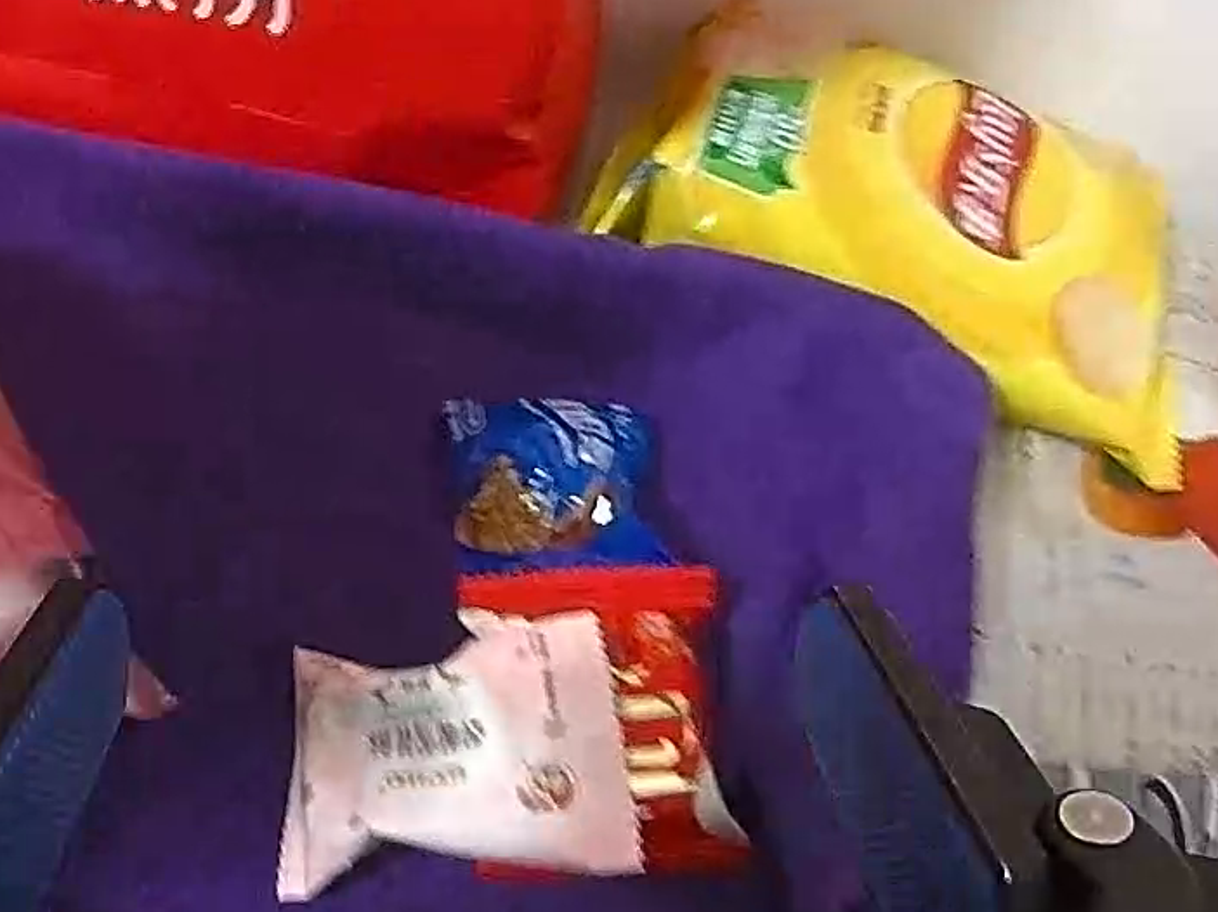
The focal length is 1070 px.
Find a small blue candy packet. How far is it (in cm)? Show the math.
Pixel: (543, 470)
Edge pixels: (455, 486), (645, 477)
Span in pixels = sqrt((645 - 455)**2 + (486 - 477)**2) = 190 px
Real span ~ 4.5 cm
Distance from the camera = focal length * real span / span in pixels = 1070 * 4.5 / 190 = 25.3 cm
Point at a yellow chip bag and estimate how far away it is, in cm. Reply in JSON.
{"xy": [861, 165], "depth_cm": 28.3}
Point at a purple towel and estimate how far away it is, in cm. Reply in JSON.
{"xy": [226, 352], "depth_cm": 27.8}
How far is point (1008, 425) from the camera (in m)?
0.282
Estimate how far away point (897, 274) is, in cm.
26.9
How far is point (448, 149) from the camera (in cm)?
26.7
